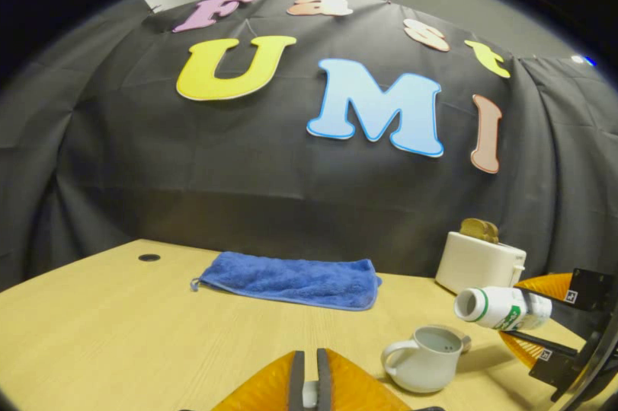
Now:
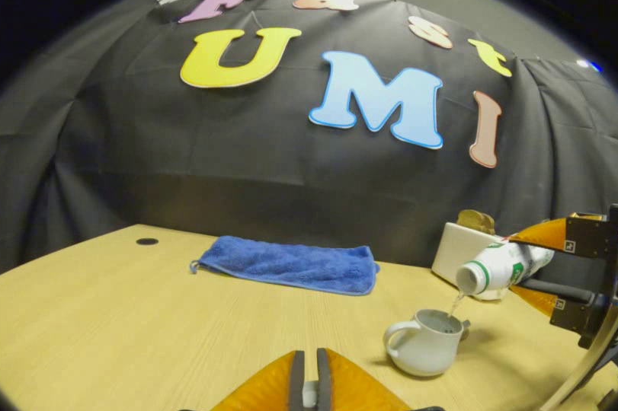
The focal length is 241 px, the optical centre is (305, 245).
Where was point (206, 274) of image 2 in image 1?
[207, 291]
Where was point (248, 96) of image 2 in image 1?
[245, 108]
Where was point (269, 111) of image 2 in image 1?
[267, 123]
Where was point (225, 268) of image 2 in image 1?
[225, 285]
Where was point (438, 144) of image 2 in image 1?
[439, 152]
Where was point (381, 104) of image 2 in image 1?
[379, 113]
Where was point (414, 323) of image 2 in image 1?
[412, 342]
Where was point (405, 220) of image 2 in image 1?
[407, 230]
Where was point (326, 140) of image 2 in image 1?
[325, 151]
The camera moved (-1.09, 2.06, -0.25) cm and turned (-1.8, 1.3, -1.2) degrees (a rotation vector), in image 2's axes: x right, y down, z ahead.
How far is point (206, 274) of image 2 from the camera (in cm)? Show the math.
Match in image 1: (207, 291)
Lens distortion: too large to triangulate
Depth by eye ~ 43.0 cm
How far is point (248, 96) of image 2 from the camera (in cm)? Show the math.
Match in image 1: (245, 108)
Lens distortion: too large to triangulate
Depth by eye ~ 55.2 cm
